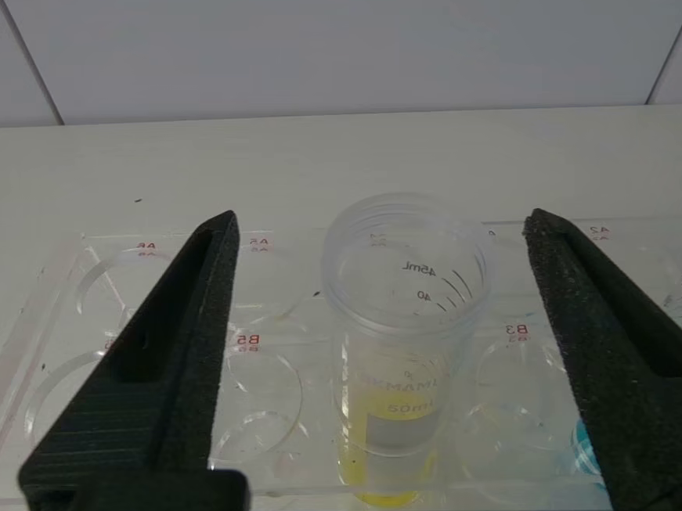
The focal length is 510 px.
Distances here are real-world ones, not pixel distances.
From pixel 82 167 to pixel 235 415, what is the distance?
198 millimetres

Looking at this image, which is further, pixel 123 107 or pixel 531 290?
pixel 123 107

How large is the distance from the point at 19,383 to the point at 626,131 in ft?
1.20

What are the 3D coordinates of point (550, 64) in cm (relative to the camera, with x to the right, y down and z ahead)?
(13.5, -12.3, 32.0)

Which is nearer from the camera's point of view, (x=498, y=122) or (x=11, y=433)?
(x=11, y=433)

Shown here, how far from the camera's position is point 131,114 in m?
0.34

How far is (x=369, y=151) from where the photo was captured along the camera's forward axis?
1.033ft

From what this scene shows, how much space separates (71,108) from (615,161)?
1.148ft

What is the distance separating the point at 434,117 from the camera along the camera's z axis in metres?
0.34

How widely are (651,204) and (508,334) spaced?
0.428 feet

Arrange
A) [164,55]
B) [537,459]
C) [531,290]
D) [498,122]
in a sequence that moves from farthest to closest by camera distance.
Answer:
[498,122], [164,55], [531,290], [537,459]

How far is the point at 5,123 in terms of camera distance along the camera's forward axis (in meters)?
0.34

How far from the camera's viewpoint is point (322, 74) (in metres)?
0.32

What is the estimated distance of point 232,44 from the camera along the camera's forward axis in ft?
0.99

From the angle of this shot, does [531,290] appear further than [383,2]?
No

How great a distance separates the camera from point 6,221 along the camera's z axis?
0.28m

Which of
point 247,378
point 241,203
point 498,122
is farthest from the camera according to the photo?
point 498,122

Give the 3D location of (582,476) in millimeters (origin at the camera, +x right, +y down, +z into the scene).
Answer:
(88, 81, 184)

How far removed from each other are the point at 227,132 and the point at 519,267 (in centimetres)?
20.1

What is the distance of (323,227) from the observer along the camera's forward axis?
272mm

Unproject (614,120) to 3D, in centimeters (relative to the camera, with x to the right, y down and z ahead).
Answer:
(18.3, -9.1, 33.2)

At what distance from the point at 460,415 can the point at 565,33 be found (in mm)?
244

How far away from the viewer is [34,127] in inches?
13.31
